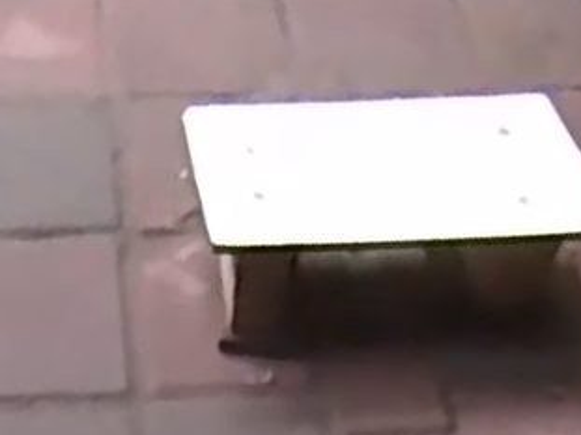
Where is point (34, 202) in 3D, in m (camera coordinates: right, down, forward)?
(-0.243, -0.015, 1.339)

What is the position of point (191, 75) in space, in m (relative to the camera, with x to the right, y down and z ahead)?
(-0.109, -0.156, 1.559)

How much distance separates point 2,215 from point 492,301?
455 mm

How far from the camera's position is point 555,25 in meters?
1.677

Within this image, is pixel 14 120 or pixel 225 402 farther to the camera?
pixel 14 120

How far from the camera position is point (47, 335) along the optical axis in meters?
1.197

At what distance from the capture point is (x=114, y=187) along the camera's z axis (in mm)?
1362

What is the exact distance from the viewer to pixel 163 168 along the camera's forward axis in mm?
1386

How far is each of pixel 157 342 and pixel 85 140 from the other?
0.305 m

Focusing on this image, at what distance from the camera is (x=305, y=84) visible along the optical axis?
1583 millimetres

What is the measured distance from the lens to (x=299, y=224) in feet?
3.864

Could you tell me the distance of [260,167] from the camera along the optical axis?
121.3cm

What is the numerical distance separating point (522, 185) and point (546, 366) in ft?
0.514

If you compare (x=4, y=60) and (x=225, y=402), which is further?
(x=4, y=60)

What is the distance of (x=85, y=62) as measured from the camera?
1.538 m

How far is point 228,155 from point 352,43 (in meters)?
0.461

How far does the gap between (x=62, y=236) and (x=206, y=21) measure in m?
0.427

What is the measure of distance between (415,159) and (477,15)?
1.603ft

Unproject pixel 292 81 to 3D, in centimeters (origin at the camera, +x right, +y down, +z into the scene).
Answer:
(0.1, -15.0, 157.9)

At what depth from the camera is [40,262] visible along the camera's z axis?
4.185 ft
